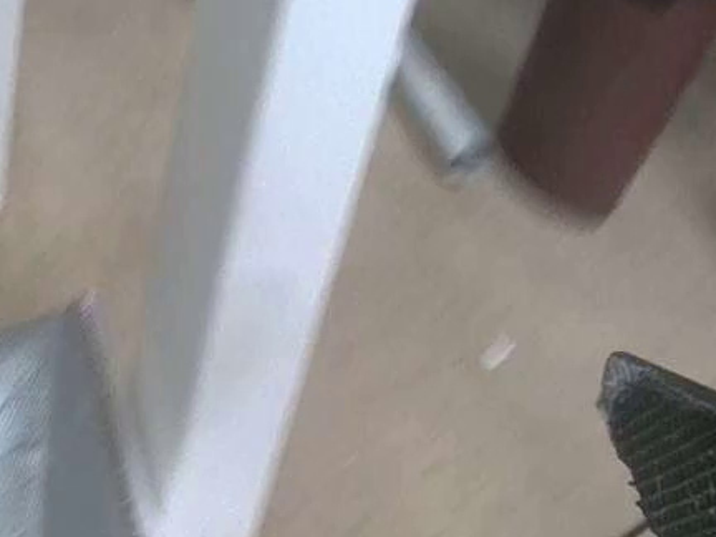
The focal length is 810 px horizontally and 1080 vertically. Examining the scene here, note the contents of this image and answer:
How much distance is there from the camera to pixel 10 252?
2.342 ft

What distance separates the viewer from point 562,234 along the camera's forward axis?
1109 millimetres

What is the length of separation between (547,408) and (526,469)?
0.291 feet

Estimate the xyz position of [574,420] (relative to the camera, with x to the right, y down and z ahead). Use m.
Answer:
(0.210, 0.117, 0.854)

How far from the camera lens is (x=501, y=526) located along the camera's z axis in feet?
2.332

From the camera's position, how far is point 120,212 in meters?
0.812

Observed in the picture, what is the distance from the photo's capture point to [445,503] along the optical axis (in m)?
0.704

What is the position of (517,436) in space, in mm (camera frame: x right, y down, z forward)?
(147, 122, 801)

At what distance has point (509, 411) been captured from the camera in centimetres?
82.4

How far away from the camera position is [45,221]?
76.1 cm

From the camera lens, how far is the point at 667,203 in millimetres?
1294

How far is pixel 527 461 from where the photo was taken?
0.783 meters

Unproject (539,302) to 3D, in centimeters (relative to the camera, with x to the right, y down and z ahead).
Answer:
(20.0, 3.3, 97.9)

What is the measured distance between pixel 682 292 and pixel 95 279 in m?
0.760
